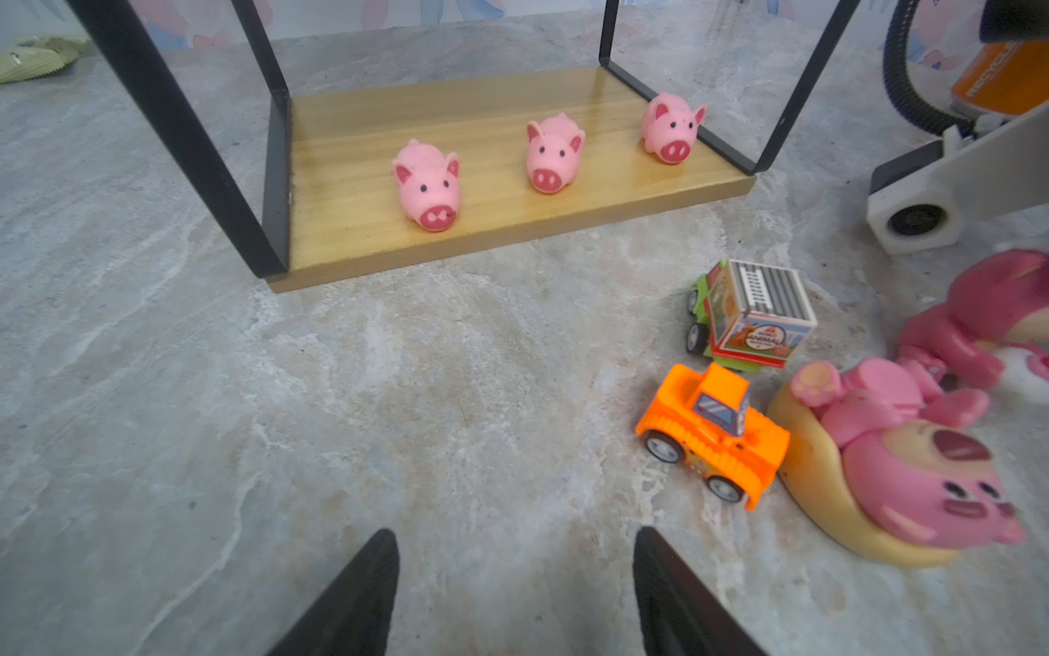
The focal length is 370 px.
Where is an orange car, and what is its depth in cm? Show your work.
Position in the image: (701, 422)
Endpoints: (694, 468), (748, 382)
Size in the image = sqrt((748 - 694)**2 + (468 - 382)**2) = 102 px
True size ~ 3.3 cm
Depth = focal length * true size / size in the image = 370 * 3.3 / 102 = 12.0 cm
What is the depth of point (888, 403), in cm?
11.4
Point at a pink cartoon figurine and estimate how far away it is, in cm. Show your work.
Position in the image: (672, 121)
Endpoints: (643, 117), (696, 137)
Size in the image = sqrt((696 - 643)**2 + (137 - 117)**2) = 57 px
True size ~ 3.5 cm
Depth = focal length * true size / size in the image = 370 * 3.5 / 57 = 22.7 cm
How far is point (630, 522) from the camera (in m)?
0.123
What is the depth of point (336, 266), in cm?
18.0
